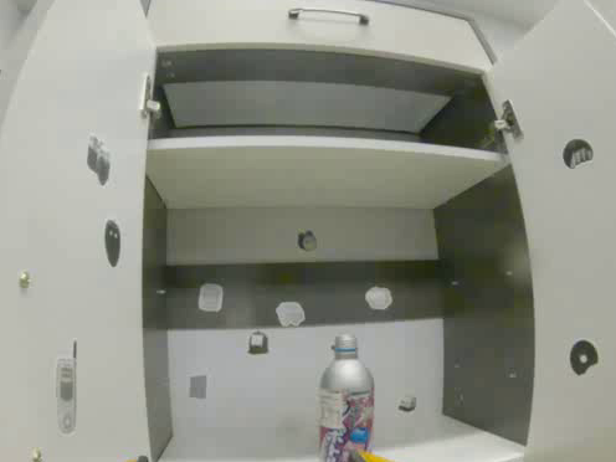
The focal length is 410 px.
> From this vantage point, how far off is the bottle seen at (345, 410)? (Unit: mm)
approximately 364 mm
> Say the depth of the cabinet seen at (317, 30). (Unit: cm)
approximately 47.0 cm
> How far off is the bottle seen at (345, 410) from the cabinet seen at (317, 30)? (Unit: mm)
approximately 521 mm
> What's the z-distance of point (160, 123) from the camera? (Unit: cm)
approximately 49.1 cm
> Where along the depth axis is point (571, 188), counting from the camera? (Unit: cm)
approximately 36.6 cm
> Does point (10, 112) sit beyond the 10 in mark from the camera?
no
